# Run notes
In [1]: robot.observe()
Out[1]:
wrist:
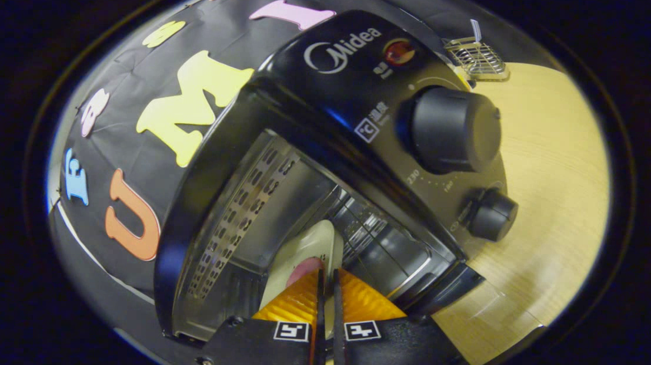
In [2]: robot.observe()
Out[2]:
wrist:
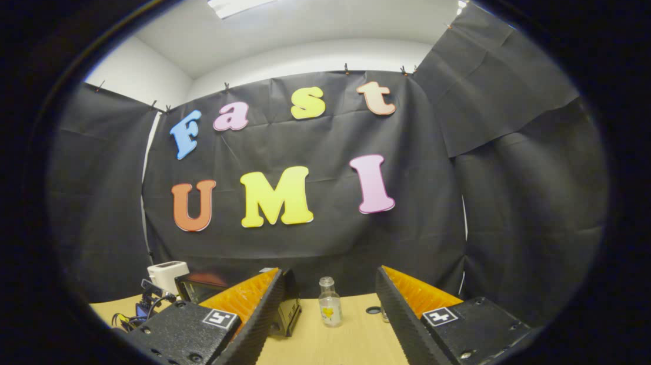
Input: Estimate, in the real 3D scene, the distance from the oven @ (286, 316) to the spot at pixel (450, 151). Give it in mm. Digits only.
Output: 1108
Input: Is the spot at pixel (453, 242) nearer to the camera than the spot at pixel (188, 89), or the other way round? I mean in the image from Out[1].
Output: spot at pixel (453, 242)
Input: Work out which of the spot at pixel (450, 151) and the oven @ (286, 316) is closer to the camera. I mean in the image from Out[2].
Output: oven @ (286, 316)
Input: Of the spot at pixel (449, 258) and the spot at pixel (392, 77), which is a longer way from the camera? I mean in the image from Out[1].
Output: spot at pixel (449, 258)
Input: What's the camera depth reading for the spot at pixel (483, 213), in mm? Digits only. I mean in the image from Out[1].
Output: 71
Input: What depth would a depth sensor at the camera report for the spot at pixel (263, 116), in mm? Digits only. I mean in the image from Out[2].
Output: 1004
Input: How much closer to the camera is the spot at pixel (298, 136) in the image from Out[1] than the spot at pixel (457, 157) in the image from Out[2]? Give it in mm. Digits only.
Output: 754
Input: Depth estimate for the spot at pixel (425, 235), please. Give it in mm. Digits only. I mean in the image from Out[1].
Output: 78
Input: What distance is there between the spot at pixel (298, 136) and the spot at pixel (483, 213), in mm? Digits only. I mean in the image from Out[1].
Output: 96
